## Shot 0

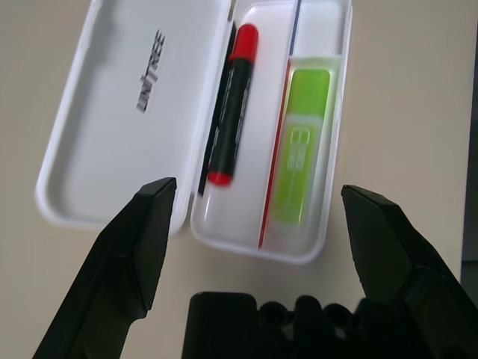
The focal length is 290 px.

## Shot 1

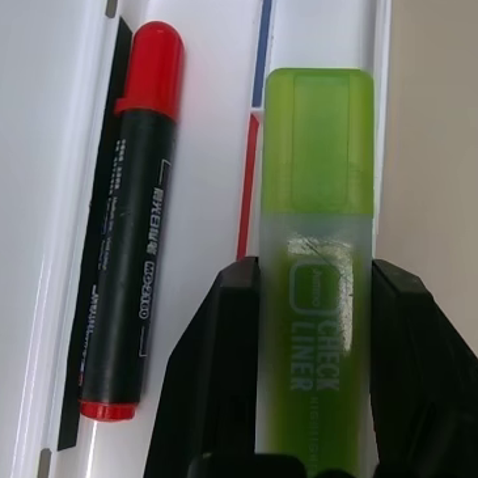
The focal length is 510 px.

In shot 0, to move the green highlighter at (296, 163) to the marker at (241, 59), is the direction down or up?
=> up
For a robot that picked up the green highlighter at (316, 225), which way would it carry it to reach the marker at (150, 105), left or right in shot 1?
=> left
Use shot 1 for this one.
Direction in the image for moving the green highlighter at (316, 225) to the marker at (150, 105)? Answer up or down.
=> up
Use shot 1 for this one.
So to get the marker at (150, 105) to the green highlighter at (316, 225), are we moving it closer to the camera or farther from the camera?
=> closer
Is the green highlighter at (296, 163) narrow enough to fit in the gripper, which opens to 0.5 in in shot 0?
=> no
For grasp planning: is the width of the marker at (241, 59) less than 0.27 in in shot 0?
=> no
